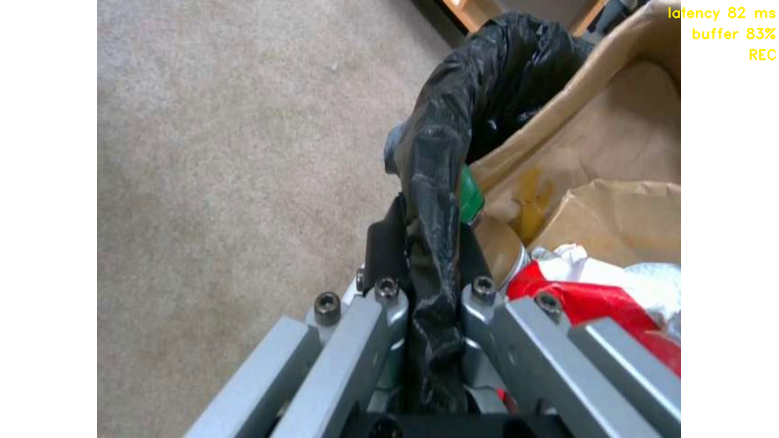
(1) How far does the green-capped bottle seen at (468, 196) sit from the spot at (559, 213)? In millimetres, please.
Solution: Straight line: 59 millimeters.
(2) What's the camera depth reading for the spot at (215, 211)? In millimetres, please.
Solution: The spot at (215, 211) sits about 468 millimeters away.
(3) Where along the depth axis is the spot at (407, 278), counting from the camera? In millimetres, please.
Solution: 96 millimeters, roughly.
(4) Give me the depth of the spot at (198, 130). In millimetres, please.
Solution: Looks like 509 millimeters.
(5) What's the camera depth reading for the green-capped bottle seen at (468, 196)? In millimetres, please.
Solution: Maybe 141 millimeters.
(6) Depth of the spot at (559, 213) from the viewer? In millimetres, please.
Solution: 161 millimeters, roughly.
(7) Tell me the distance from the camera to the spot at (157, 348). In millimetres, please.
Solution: That's 368 millimeters.
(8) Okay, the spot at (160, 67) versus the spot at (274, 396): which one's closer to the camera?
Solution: That would be the spot at (274, 396).
